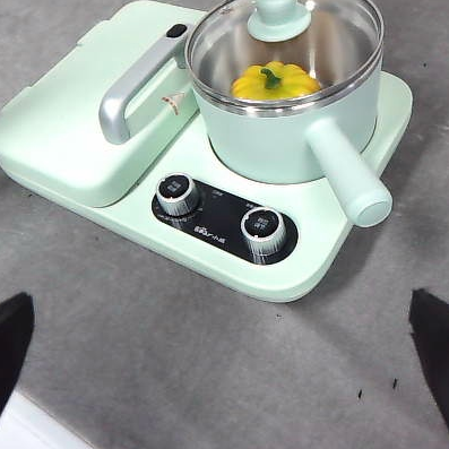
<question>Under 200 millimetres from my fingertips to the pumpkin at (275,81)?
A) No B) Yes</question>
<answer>A</answer>
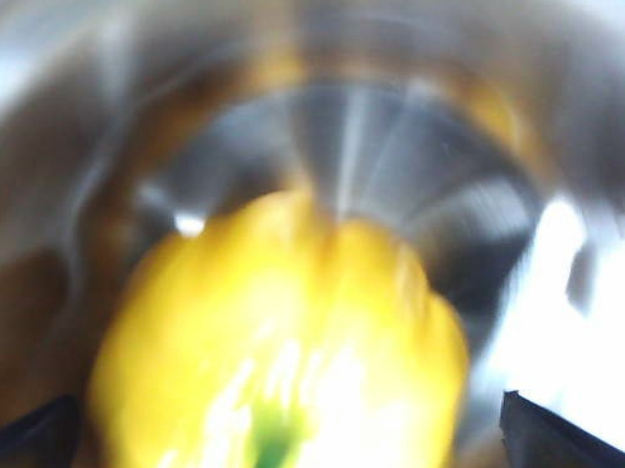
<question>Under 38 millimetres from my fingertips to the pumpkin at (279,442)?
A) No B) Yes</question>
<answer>B</answer>
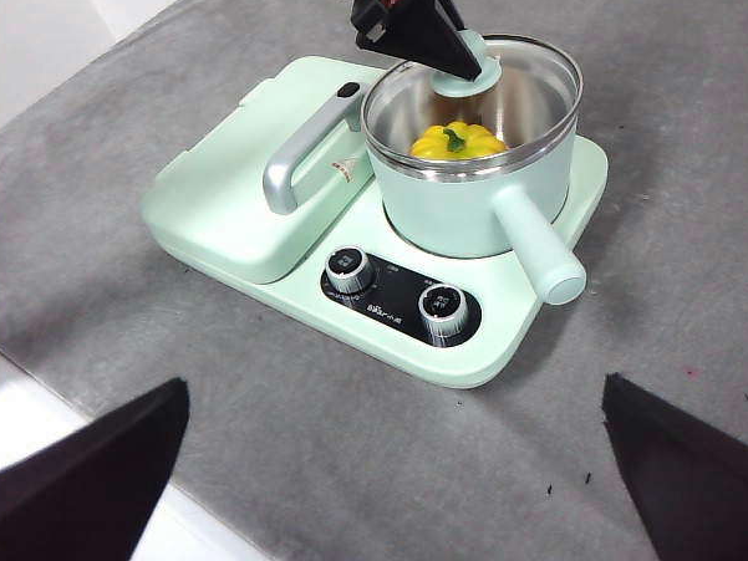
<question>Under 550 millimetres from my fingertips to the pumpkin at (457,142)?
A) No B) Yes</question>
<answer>B</answer>
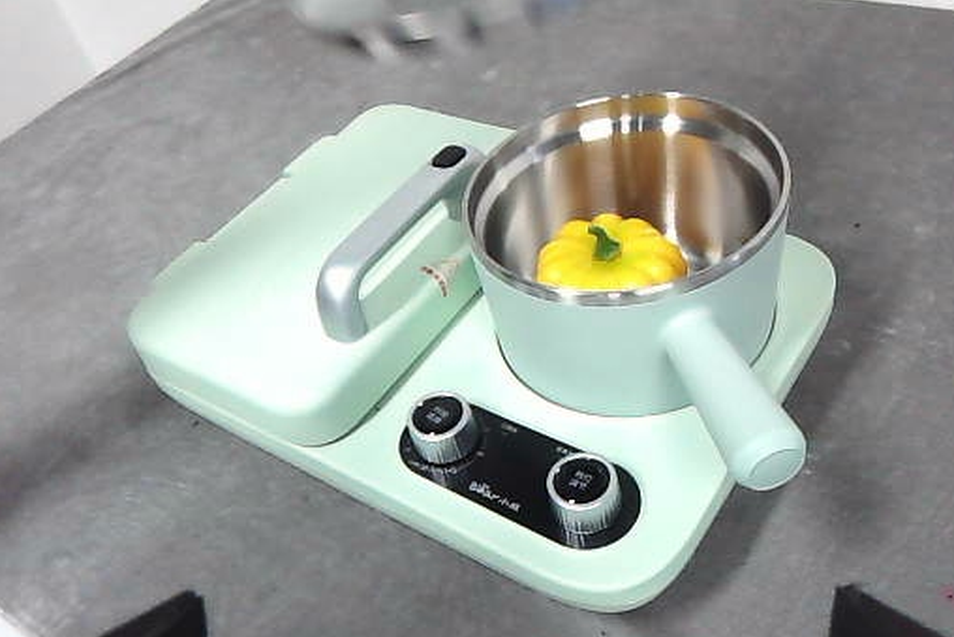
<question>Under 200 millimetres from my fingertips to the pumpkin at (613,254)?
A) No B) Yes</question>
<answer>A</answer>
